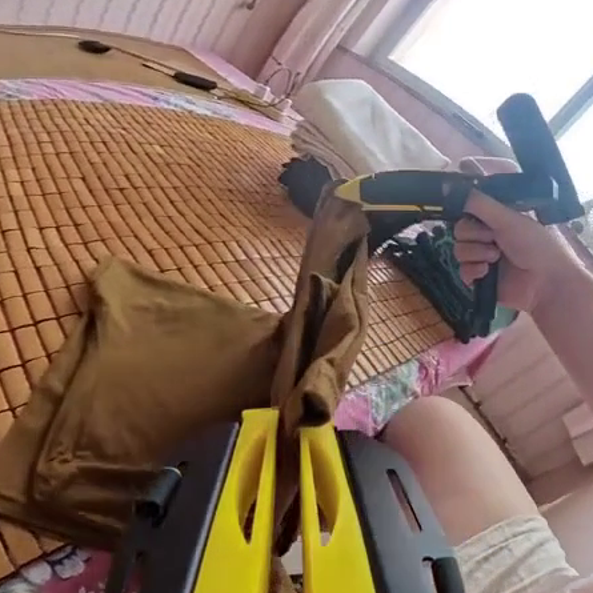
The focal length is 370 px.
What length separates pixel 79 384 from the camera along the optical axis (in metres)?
0.290

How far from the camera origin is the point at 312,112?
77.3cm

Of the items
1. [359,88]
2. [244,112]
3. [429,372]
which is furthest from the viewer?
[244,112]

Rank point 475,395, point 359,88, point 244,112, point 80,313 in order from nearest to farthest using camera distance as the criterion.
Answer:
point 80,313
point 359,88
point 244,112
point 475,395

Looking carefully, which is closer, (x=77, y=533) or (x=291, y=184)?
(x=77, y=533)

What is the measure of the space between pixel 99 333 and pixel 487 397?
186.6cm

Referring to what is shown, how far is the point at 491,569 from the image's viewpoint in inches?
9.33

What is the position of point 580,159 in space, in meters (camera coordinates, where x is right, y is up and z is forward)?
(1.233, 0.710, 1.399)

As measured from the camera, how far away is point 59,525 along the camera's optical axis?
205 mm

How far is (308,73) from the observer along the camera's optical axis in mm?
1929

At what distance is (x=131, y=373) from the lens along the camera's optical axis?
0.323 metres

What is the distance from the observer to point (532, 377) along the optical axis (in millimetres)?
1554

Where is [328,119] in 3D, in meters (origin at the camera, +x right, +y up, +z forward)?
(0.064, 0.372, 0.761)

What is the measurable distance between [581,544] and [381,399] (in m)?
1.125

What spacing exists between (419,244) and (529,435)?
4.536 feet

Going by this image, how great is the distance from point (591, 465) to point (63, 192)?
1.960 metres

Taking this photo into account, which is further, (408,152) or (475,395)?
(475,395)

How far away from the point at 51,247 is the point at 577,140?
195.1 centimetres

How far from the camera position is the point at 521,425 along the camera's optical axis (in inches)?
63.24

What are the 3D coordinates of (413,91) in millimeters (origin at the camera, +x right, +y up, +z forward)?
(579, 1092, 1808)

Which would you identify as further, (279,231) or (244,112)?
(244,112)

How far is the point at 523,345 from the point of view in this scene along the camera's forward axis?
157.4 centimetres

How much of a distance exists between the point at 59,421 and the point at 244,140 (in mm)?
897
